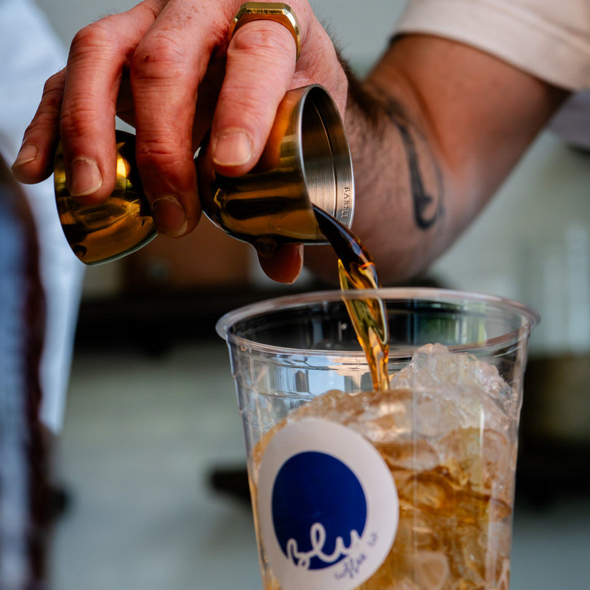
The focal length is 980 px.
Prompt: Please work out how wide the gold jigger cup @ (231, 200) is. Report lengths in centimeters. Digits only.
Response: 3.8

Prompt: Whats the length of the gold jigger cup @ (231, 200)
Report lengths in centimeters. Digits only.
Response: 8.9

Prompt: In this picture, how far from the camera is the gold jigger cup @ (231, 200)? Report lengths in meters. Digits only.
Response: 0.288

